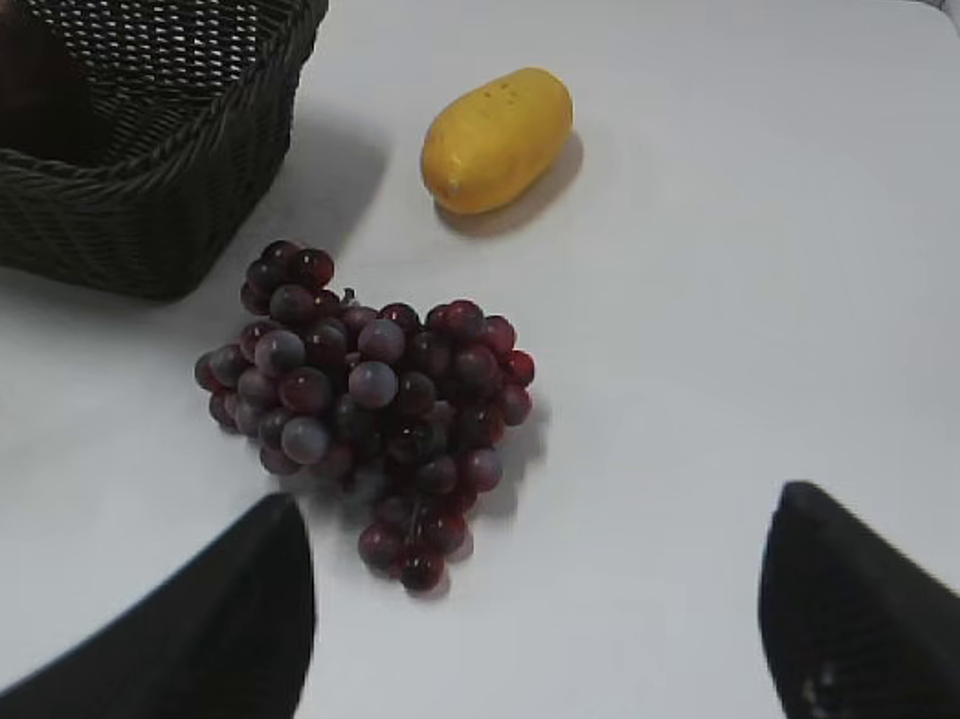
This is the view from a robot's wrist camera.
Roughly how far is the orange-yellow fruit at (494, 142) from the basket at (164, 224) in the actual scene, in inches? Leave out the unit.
6.7
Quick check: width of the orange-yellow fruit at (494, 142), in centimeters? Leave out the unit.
6.3
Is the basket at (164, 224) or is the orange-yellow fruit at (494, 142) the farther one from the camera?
orange-yellow fruit
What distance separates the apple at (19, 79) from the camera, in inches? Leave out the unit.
17.3
